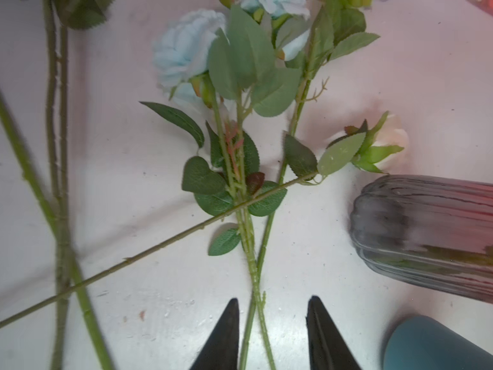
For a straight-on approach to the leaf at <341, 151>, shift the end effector 61 mm right and 31 mm up.
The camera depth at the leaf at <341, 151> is 186 mm.
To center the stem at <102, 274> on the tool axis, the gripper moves 132 mm left and 43 mm down.
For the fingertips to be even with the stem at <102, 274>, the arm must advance 59 mm.
